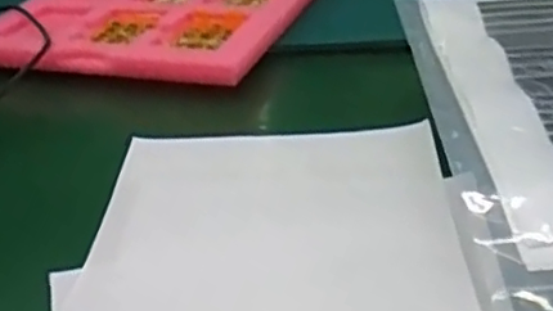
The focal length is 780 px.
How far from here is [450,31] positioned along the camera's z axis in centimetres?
56.3

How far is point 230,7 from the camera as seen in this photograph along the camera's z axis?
0.786 m

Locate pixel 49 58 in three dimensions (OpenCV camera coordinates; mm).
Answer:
(-204, -87, 695)

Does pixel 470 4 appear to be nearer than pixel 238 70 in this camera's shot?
Yes

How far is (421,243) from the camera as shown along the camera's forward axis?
1.463 ft

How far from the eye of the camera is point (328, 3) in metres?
0.845

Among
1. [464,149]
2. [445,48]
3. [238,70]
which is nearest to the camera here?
[464,149]

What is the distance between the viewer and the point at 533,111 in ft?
1.544

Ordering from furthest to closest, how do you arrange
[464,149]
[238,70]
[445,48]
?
[238,70] → [445,48] → [464,149]

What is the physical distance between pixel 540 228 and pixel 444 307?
63 mm

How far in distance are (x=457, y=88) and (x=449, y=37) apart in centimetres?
6.9

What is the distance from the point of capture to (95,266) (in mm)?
463

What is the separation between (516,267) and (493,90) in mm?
155

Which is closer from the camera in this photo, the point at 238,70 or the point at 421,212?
the point at 421,212

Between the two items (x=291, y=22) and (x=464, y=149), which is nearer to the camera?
(x=464, y=149)

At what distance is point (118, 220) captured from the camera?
0.505 meters

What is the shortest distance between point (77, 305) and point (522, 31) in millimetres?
355

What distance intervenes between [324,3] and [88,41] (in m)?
0.264

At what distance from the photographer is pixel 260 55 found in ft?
2.289

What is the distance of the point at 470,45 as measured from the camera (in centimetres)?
54.2

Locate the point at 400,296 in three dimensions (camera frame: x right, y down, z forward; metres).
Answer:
(0.065, 0.075, 0.414)

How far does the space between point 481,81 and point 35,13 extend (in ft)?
1.578

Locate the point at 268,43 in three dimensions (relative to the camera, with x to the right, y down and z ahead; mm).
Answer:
(-8, -101, 710)
